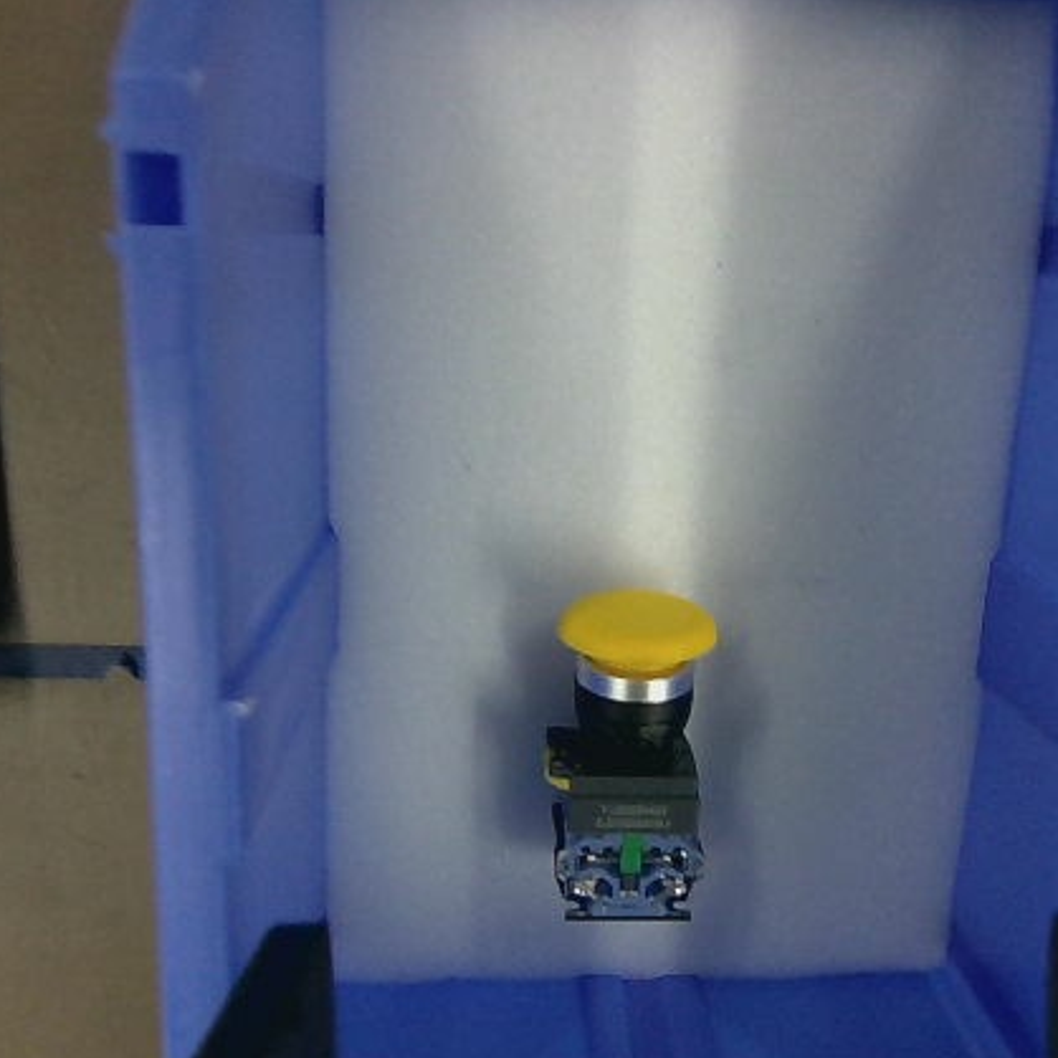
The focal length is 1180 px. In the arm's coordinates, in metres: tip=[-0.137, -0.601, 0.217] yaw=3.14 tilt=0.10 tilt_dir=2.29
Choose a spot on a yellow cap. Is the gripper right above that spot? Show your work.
Yellow cap: at (634, 634)
Going straight down, the gripper lands at: (601, 626)
Offset right in the image ≈ 0.008 m
Offset up in the image ≈ -0.003 m
Image right, in the arm's axes = (cos(yaw), sin(yaw)) = (cos(3.14), sin(3.14)) = (-1.000, 0.002)
Image up, in the arm's axes = (-sin(yaw), cos(yaw)) = (-0.002, -1.000)
Move = offset right · image right + offset up · image up = 0.008 · (-1.000, 0.002) + (-0.003) · (-0.002, -1.000) = (-0.008, 0.003) m
New position = tip + move = (-0.137, -0.601) + (-0.008, 0.003) = (-0.145, -0.598) m
Length of the move = √((-0.008)² + 0.003²) = 0.009 m
Lined up (within 0.02 m)? 0.009 < 0.02, so yes
